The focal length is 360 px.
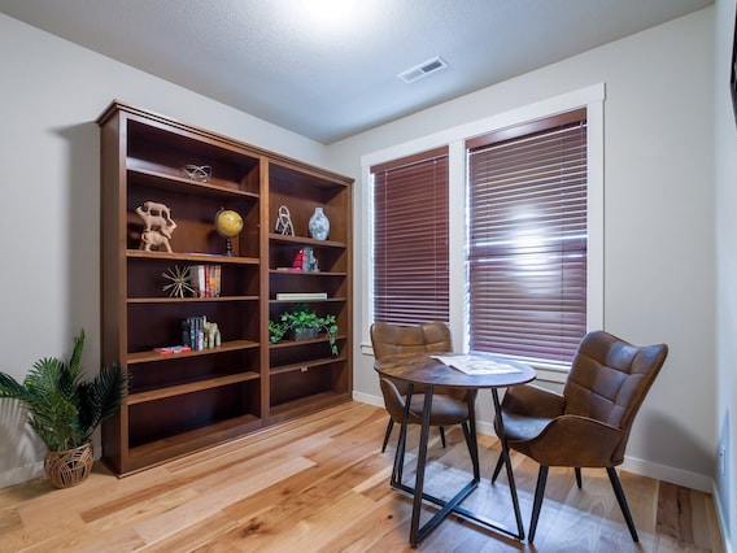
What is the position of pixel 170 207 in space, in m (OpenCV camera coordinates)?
(-1.52, -0.53, 2.65)

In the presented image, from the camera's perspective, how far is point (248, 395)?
297 cm

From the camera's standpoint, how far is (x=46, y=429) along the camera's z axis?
6.36ft

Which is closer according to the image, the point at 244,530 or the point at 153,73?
the point at 244,530

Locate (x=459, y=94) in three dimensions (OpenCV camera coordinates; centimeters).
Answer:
(74, -149, 295)

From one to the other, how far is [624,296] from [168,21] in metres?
3.21

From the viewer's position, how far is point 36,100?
6.84 feet

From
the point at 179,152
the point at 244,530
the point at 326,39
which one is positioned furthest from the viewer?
the point at 179,152

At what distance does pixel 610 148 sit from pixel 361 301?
2.32 metres

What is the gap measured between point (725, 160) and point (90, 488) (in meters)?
3.60

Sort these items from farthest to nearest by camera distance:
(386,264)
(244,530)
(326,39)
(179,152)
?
(386,264) → (179,152) → (326,39) → (244,530)

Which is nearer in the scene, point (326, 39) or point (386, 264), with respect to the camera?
point (326, 39)

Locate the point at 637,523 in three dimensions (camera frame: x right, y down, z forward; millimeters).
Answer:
(1286, 1186, 1781)

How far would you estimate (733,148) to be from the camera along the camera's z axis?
4.80ft

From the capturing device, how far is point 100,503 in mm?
1816

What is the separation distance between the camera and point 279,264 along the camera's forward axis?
3.42 meters

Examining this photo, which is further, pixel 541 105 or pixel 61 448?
pixel 541 105

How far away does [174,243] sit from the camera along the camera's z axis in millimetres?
2665

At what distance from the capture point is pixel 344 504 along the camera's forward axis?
1.88 metres

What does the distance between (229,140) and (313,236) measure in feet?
3.76

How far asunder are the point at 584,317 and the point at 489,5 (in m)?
1.98

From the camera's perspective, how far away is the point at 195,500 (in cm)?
188

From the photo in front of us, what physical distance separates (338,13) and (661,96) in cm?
195
